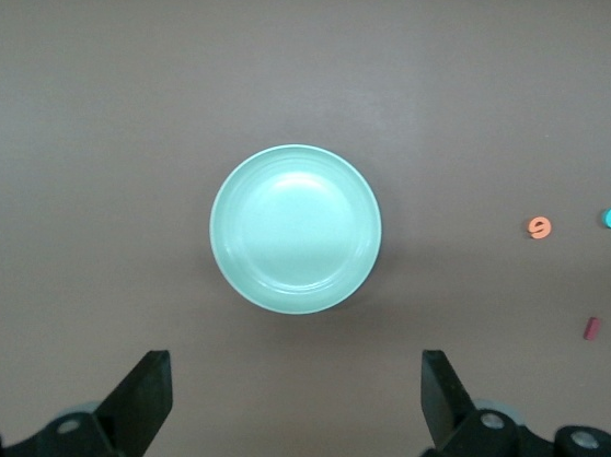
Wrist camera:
Query: Is a green plate in the frame?
Result: yes
